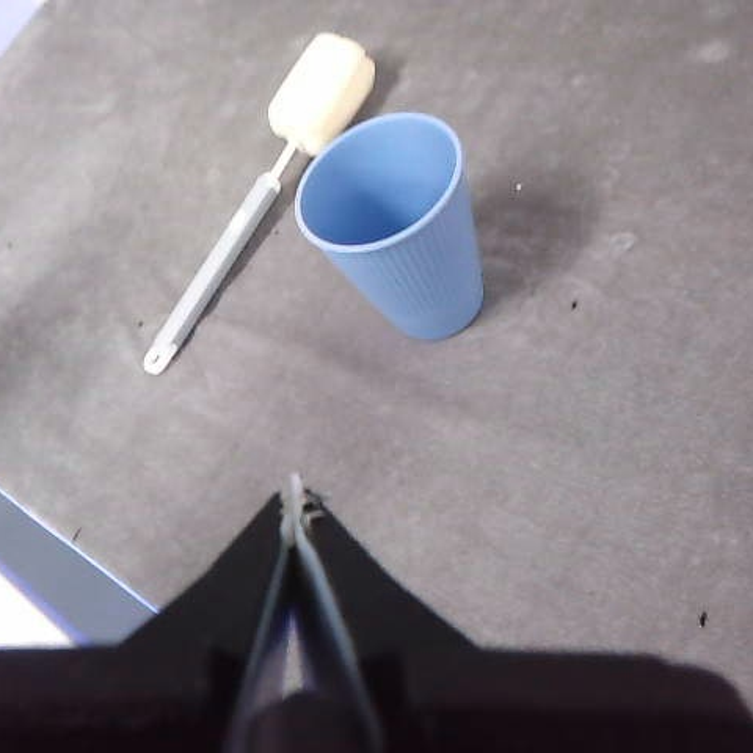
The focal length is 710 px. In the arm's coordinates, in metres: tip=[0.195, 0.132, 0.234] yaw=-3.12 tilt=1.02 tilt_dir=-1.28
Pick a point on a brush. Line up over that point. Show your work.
Brush: at (253, 206)
Going straight down, the gripper lands at: (494, 708)
Gap right in the picture ≈ -0.115 m
Gap up in the picture ≈ 0.329 m
Picture right, in the arm's axes = (cos(yaw), sin(yaw)) = (cos(-3.12), sin(-3.12)) = (-1.000, -0.022)
Picture up, in the arm's axes = (-sin(yaw), cos(yaw)) = (0.022, -1.000)
Move = gap right × picture right + gap up × picture up = -0.115 × (-1.000, -0.022) + 0.329 × (0.022, -1.000) = (0.122, -0.326) m
New position = tip + move = (0.195, 0.132) + (0.122, -0.326) = (0.317, -0.194) m
Length of the move = √(0.122² + (-0.326)²) = 0.348 m
Lined up before the move (within 0.02 m)? 0.348 ≥ 0.02, so no
